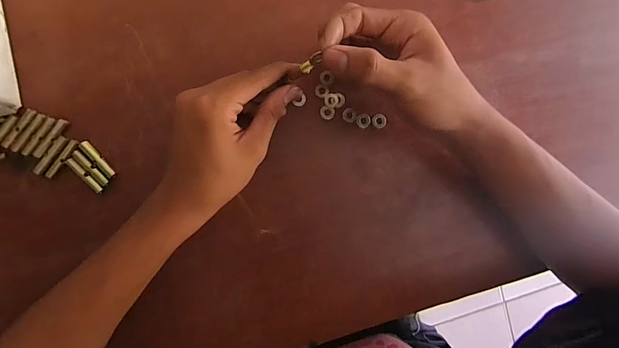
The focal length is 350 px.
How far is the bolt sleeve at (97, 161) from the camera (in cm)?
29.1
